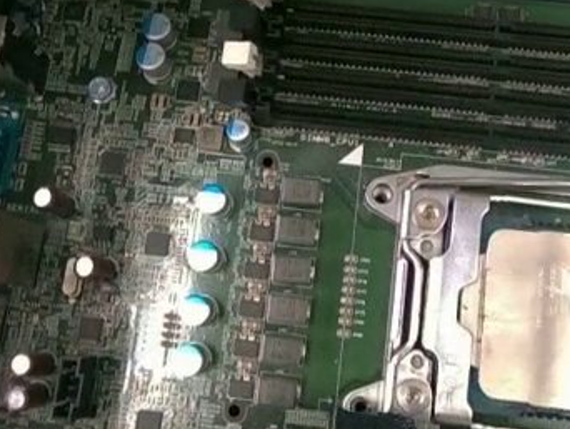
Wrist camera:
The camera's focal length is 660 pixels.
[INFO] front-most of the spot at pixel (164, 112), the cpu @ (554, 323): the cpu @ (554, 323)
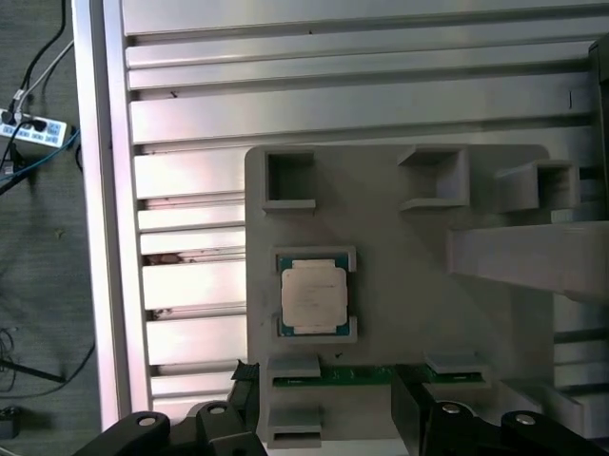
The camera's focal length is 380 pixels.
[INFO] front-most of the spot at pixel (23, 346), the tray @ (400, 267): the tray @ (400, 267)
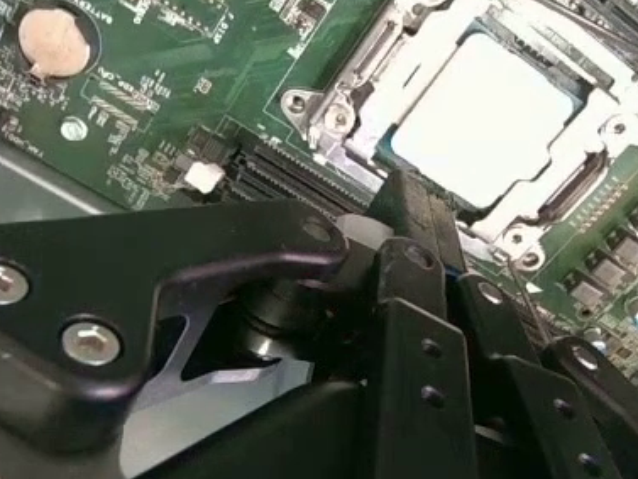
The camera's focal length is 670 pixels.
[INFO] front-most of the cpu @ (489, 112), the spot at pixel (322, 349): the spot at pixel (322, 349)
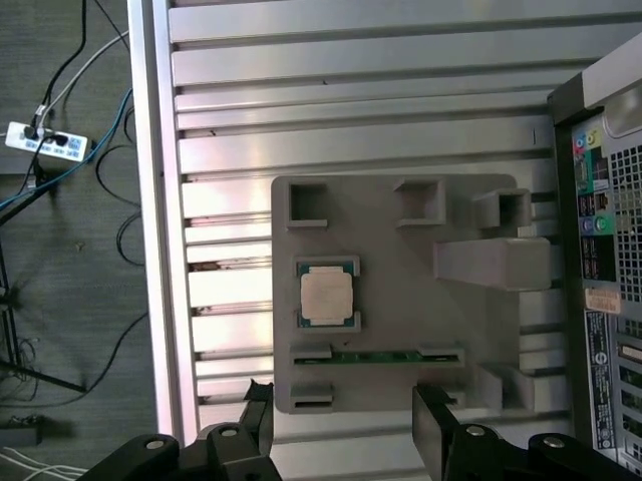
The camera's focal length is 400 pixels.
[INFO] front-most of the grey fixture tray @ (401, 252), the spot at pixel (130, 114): the grey fixture tray @ (401, 252)
